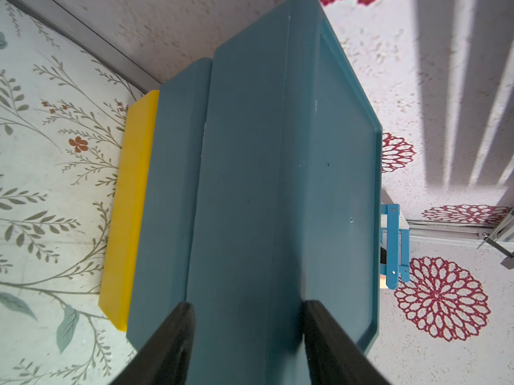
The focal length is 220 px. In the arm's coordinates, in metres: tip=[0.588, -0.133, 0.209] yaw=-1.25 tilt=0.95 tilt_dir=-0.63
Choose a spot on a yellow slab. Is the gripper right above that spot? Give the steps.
Yellow slab: at (127, 213)
Going straight down, the gripper lands at: (253, 312)
Gap right in the picture ~ -0.002 m
Gap up in the picture ~ 0.034 m
Picture right, in the arm's axes = (cos(yaw), sin(yaw)) = (cos(-1.25), sin(-1.25)) = (0.315, -0.949)
Picture up, in the arm's axes = (-sin(yaw), cos(yaw)) = (0.949, 0.315)
Move = gap right * picture right + gap up * picture up = -0.002 * (0.315, -0.949) + 0.034 * (0.949, 0.315) = (0.032, 0.013) m
Goal = tip + move = (0.588, -0.133) + (0.032, 0.013) = (0.620, -0.120) m
Distance to move = sqrt(0.032**2 + 0.013**2) = 0.035 m
Lined up (within 0.02 m)? 0.035 >= 0.02, so no
